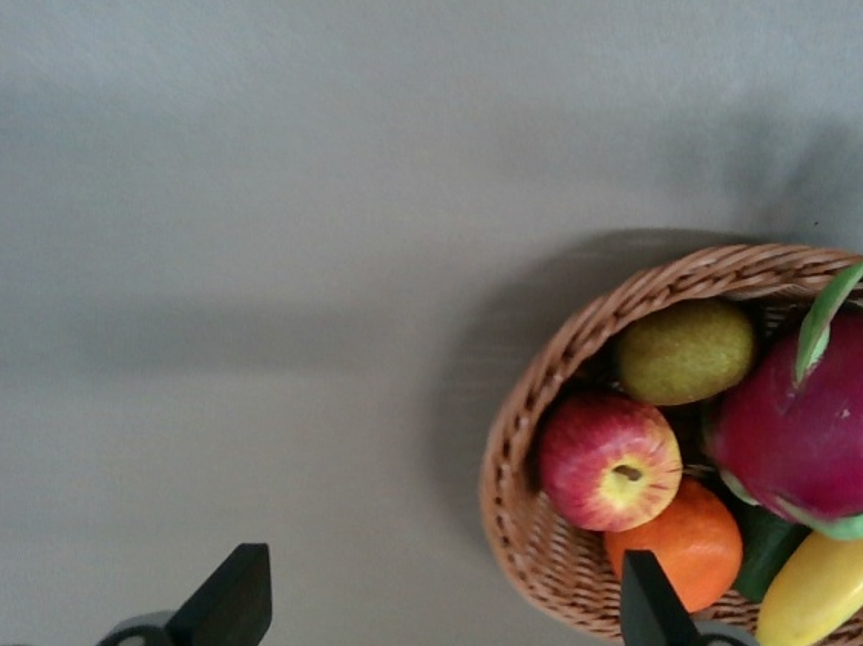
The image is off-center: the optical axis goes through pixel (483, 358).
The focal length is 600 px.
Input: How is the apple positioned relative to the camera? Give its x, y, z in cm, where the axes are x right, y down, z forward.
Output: (6.0, 5.2, 28.2)
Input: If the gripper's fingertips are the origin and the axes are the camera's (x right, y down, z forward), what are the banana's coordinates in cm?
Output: (18.2, 4.8, 13.1)
